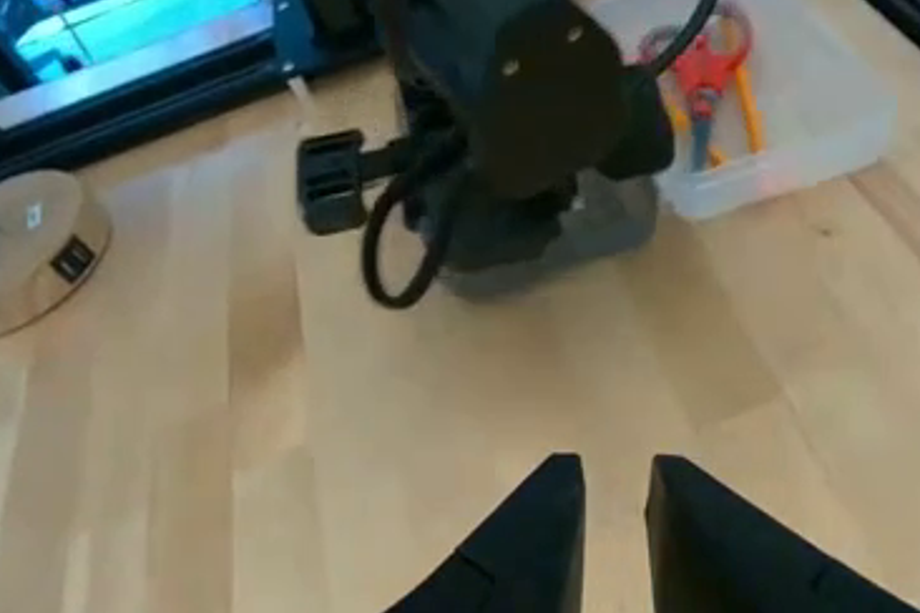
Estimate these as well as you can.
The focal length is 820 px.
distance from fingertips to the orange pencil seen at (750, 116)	44.8cm
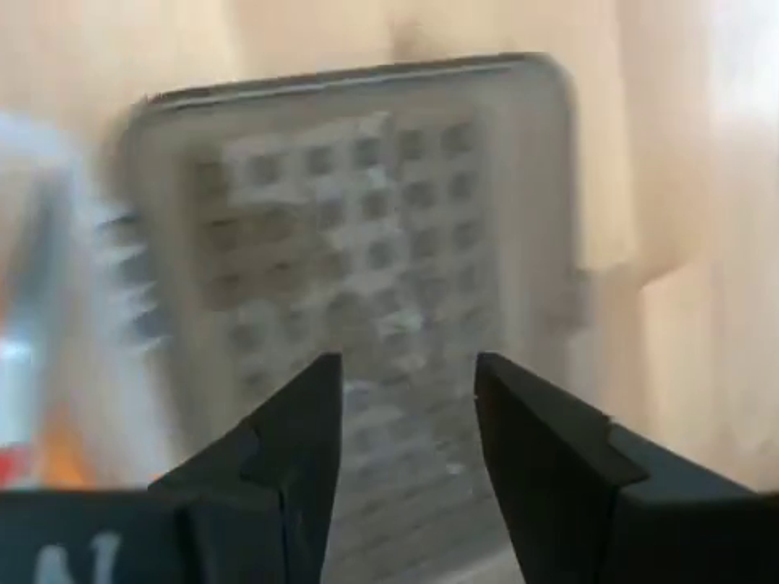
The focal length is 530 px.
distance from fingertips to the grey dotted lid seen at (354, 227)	8.7cm
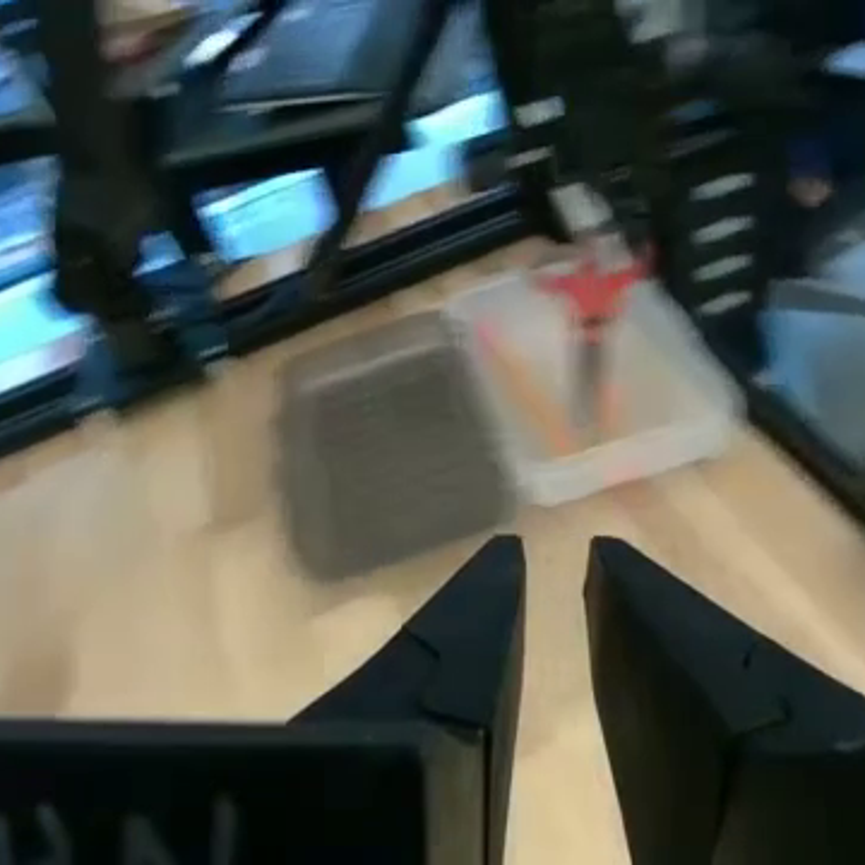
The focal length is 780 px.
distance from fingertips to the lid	42.4cm
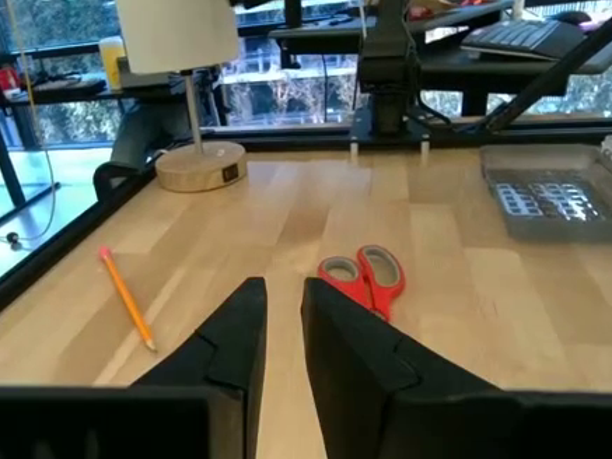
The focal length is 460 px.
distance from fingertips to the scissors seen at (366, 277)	31.6cm
